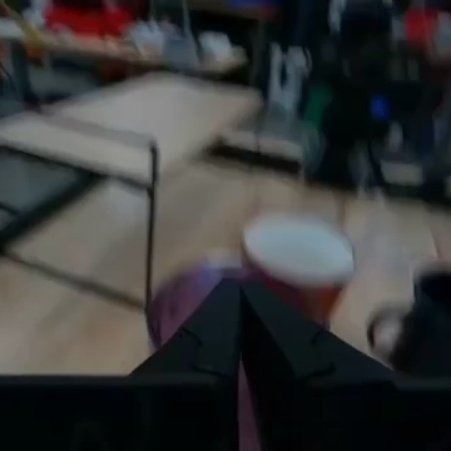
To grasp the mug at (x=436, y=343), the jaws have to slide right.
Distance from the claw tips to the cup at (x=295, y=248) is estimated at 23.4 centimetres.
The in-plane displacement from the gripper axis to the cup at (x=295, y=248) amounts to 6.3 centimetres to the right and 7.4 centimetres down.
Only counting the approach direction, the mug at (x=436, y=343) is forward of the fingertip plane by 18.5 centimetres.
